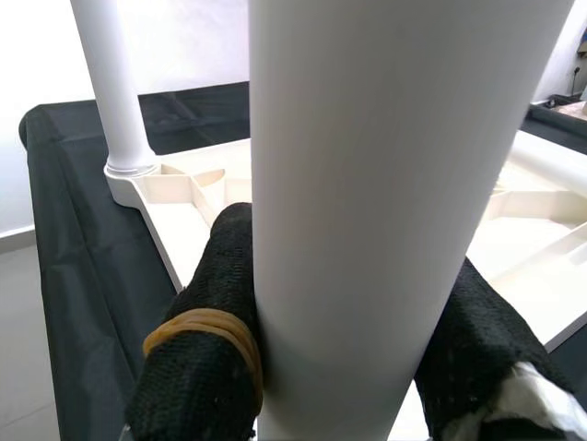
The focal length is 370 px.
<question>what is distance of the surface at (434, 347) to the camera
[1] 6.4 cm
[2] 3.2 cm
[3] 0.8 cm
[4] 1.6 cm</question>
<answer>1</answer>
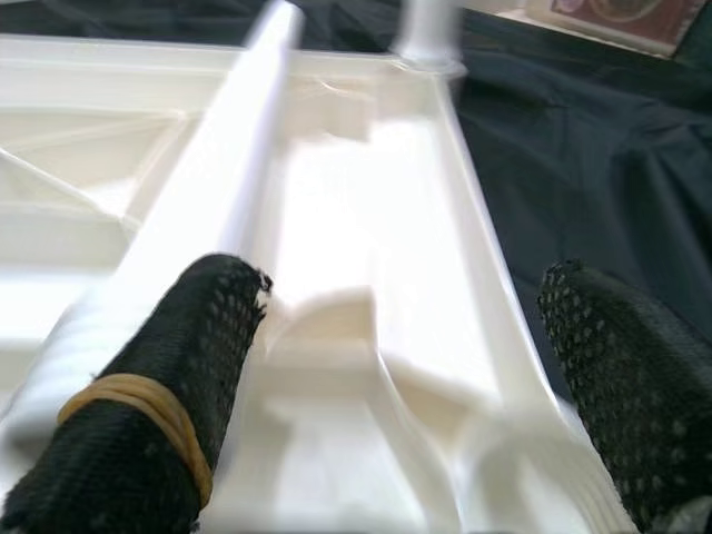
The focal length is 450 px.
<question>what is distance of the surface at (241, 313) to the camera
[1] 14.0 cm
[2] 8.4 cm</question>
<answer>2</answer>
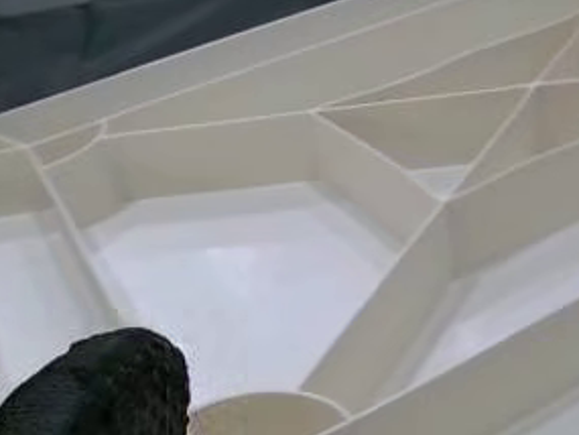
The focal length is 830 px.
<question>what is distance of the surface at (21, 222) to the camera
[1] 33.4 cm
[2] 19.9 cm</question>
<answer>1</answer>
